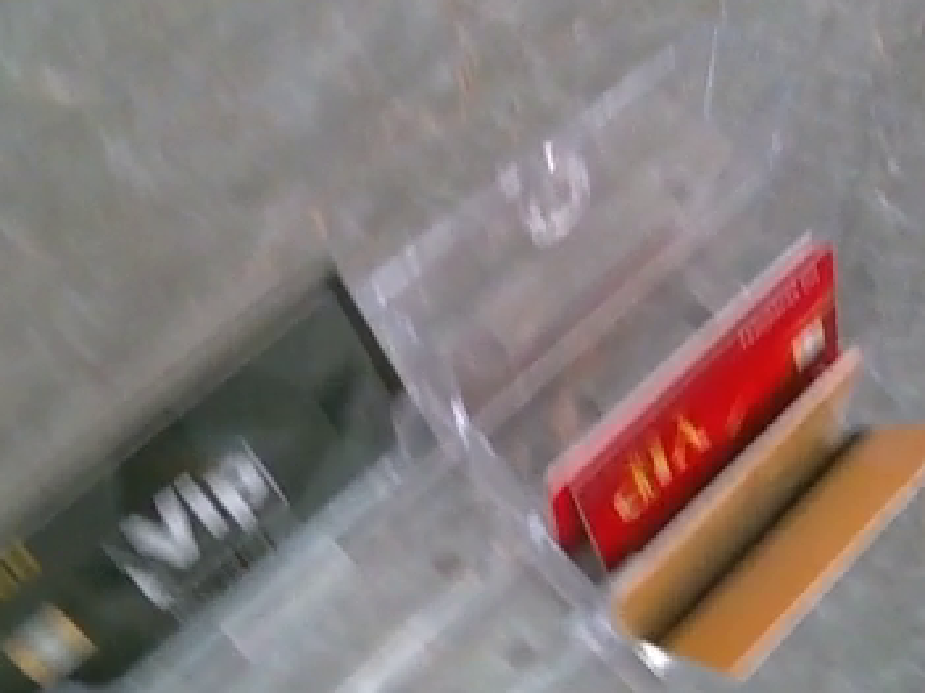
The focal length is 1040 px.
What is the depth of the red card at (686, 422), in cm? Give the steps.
Physical size ≈ 8.9 cm
Endpoints: (559, 540), (832, 288)
Apparent size = √((832 - 559)² + (540 - 288)²) = 372 px
Depth = focal length · physical size / apparent size = 1040 · 8.9 / 372 = 24.9 cm
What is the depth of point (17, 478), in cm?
28.0
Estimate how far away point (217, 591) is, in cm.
19.7
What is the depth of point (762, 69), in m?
0.343
